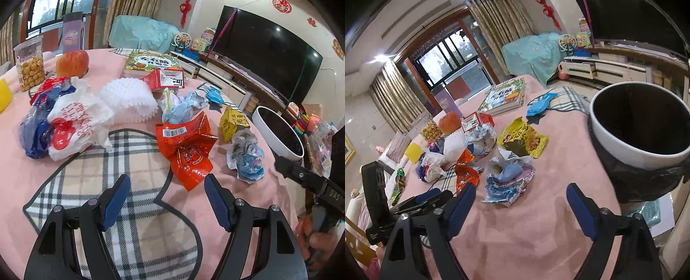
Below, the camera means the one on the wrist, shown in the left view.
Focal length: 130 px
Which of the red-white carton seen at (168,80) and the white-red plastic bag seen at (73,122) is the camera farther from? The red-white carton
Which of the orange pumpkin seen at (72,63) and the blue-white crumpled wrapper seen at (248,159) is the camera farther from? The orange pumpkin
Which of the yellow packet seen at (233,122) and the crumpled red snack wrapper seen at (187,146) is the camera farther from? The yellow packet
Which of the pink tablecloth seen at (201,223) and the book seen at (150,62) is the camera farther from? The book
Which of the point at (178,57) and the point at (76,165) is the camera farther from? The point at (178,57)
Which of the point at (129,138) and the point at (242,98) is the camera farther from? The point at (242,98)
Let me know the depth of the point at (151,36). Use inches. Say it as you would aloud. Fifty-three inches
